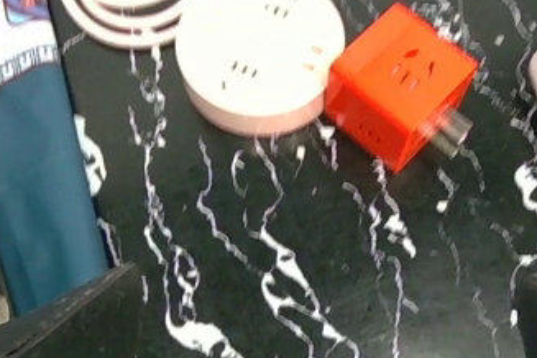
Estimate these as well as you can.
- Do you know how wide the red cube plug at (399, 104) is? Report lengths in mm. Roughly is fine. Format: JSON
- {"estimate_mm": 75}
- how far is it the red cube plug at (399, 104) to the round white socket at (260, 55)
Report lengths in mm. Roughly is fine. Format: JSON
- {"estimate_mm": 94}
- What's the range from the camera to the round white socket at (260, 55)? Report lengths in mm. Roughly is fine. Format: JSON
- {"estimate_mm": 376}
